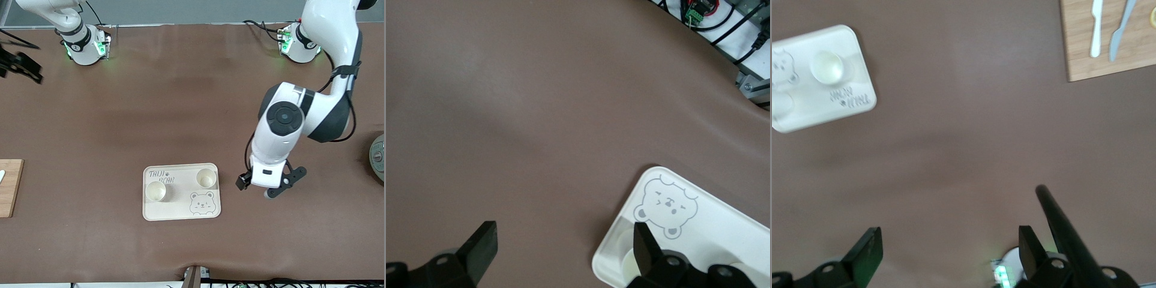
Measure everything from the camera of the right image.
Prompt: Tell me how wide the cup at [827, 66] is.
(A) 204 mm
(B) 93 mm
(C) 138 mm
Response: B

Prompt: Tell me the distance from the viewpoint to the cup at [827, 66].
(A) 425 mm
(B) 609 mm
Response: B

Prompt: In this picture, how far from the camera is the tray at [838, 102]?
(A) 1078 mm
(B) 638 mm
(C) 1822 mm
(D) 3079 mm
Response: B

